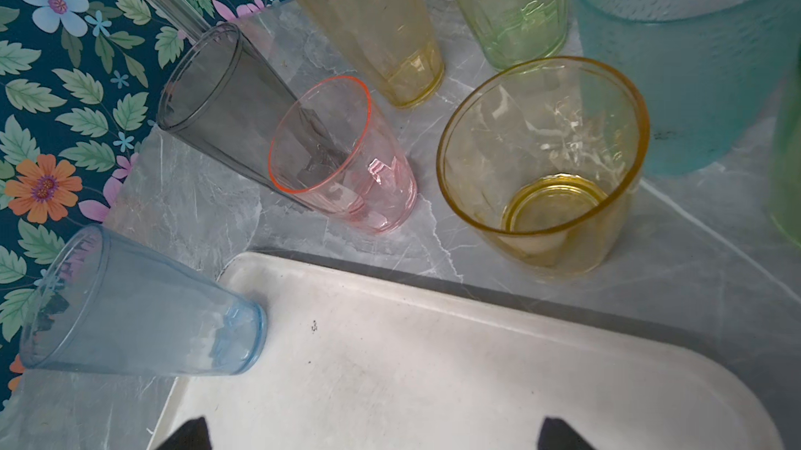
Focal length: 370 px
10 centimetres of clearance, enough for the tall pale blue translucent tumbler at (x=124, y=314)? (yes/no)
yes
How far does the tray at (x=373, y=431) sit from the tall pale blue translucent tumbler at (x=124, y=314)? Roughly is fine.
17 centimetres
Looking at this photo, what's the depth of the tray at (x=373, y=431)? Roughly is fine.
24 centimetres
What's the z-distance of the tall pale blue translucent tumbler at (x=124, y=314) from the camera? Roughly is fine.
22 centimetres
